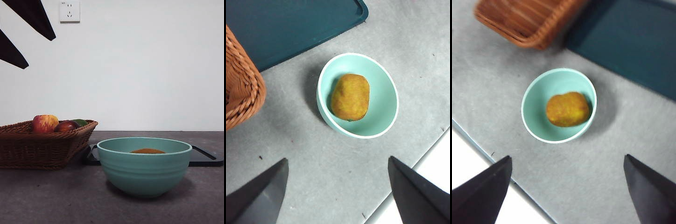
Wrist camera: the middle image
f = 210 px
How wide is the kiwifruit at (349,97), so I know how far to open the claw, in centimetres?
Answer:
5.4 centimetres.
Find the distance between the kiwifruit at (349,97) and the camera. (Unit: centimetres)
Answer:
28.6 centimetres.
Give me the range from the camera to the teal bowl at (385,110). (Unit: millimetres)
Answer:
313 millimetres.
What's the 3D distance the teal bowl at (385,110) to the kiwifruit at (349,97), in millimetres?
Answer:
62 millimetres.
